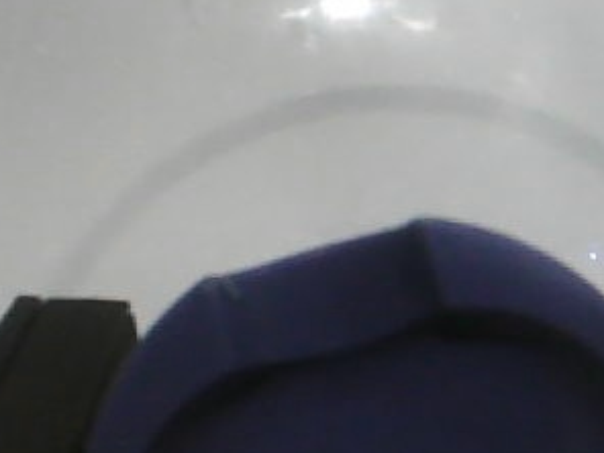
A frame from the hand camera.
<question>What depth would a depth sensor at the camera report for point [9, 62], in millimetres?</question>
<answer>220 mm.</answer>
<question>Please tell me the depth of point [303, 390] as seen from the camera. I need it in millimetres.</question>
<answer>82 mm.</answer>
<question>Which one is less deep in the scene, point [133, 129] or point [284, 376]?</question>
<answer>Point [284, 376].</answer>
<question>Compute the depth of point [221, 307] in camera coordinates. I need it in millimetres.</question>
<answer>86 mm.</answer>
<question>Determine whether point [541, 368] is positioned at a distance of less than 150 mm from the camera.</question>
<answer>Yes.</answer>
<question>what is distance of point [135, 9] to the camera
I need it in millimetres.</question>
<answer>217 mm.</answer>
